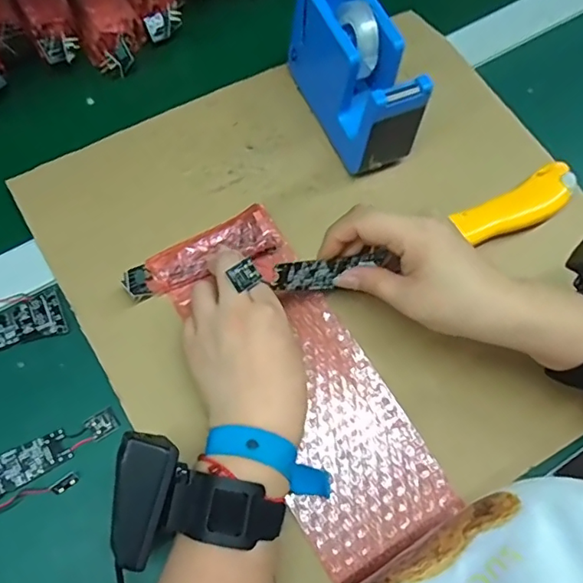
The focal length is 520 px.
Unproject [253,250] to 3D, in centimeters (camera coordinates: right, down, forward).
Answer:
(-2.8, -2.9, 38.0)

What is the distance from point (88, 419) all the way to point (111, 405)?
1.7cm

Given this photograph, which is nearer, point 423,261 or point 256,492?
point 256,492

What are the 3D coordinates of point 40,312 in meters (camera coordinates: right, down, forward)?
(-0.176, 0.015, 0.357)

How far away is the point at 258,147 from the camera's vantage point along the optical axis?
17.34 inches

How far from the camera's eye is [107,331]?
0.36 meters

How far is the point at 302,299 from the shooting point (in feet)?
1.25

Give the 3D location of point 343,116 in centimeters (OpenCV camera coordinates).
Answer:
(3.9, -13.1, 42.0)

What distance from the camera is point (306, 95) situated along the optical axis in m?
0.46

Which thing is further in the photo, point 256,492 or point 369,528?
point 369,528

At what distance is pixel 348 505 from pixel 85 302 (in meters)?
0.23

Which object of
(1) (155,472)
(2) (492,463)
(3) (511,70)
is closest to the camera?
(1) (155,472)

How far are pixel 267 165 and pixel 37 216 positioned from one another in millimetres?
183

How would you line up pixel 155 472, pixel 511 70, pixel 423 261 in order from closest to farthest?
pixel 155 472 < pixel 423 261 < pixel 511 70

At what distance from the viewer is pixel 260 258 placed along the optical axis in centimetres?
39.6

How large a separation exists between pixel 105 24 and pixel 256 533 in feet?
1.39

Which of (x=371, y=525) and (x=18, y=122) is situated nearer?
(x=371, y=525)

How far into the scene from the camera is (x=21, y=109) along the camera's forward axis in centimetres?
47.7

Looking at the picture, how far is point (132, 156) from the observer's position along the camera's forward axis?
42.1cm

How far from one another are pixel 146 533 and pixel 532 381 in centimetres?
27.0

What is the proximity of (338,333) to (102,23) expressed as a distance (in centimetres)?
33.0

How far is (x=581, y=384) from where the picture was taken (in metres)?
0.34

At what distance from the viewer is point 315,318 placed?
0.38m
